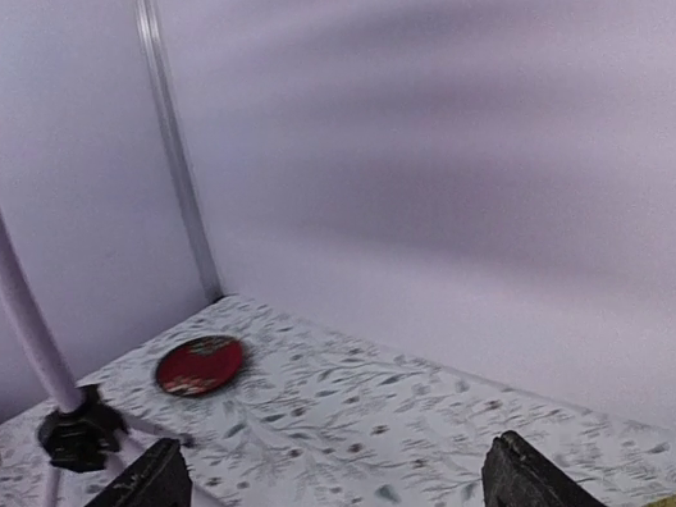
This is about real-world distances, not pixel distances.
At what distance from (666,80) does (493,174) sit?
205 millimetres

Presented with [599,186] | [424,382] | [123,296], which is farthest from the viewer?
[123,296]

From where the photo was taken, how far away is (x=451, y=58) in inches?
16.15

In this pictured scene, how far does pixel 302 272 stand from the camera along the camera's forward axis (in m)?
0.730

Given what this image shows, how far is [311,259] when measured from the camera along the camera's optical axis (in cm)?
69.9

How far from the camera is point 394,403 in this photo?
0.548 meters

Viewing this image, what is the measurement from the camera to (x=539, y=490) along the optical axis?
68 millimetres

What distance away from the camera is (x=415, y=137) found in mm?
482

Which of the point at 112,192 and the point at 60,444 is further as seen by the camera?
the point at 112,192

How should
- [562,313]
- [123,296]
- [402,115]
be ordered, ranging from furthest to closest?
1. [123,296]
2. [402,115]
3. [562,313]

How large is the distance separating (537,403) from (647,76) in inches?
15.66

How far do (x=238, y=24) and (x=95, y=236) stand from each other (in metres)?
0.467

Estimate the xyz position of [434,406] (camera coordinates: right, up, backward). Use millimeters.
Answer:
(124, -197, -530)

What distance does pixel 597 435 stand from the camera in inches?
16.45

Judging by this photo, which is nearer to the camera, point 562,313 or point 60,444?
point 60,444

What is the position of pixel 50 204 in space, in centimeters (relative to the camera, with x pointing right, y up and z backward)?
(-51.5, 8.5, -66.2)

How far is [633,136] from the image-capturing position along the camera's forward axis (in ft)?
1.049

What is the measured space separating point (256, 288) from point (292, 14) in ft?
1.716

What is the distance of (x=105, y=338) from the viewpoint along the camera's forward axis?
2.558 ft

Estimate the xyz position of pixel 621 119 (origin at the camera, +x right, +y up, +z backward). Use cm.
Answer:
(25.5, 11.7, -32.1)

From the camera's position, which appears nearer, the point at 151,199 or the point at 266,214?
the point at 266,214

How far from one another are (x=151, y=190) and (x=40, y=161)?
0.778ft

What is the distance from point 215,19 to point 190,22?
8.3 cm
